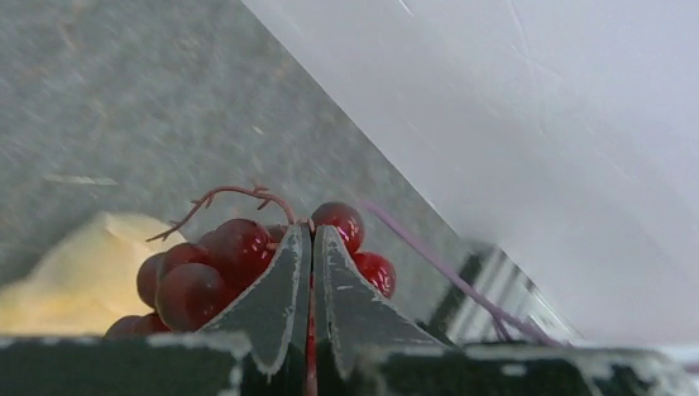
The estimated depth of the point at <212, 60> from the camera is 28.0 in.
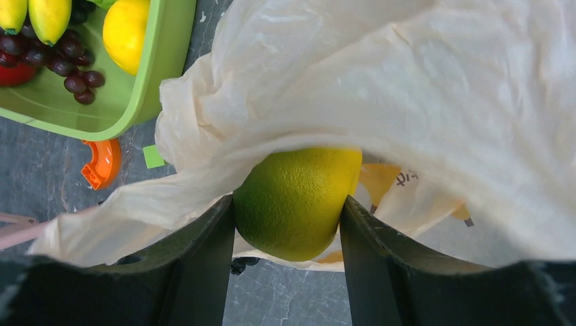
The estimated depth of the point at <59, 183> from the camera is 16.0 in.
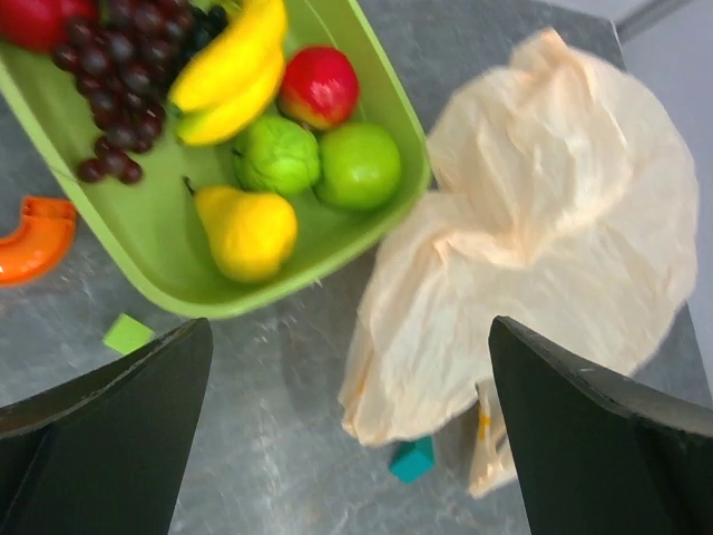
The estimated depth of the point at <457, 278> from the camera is 14.3 in.
